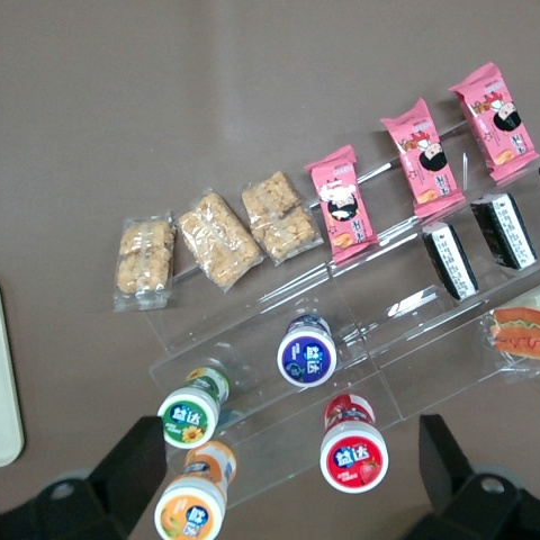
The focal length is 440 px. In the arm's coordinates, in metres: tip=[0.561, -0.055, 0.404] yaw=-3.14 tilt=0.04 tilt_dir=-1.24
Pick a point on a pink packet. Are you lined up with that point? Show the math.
Pink packet: pixel (426, 169)
Spot straight below the gripper: (322, 283)
Offset right in the picture ≈ 0.122 m
Offset up in the picture ≈ 0.135 m
Picture right, in the arm's axes = (cos(yaw), sin(yaw)) = (cos(-3.14), sin(-3.14)) = (-1.000, -0.002)
Picture up, in the arm's axes = (-sin(yaw), cos(yaw)) = (0.002, -1.000)
Move = offset right × picture right + offset up × picture up = 0.122 × (-1.000, -0.002) + 0.135 × (0.002, -1.000) = (-0.122, -0.135) m
Goal = tip + move = (0.561, -0.055) + (-0.122, -0.135) = (0.439, -0.190) m
Length of the move = √((-0.122)² + (-0.135)²) = 0.182 m
Lined up (within 0.02 m)? 0.182 ≥ 0.02, so no
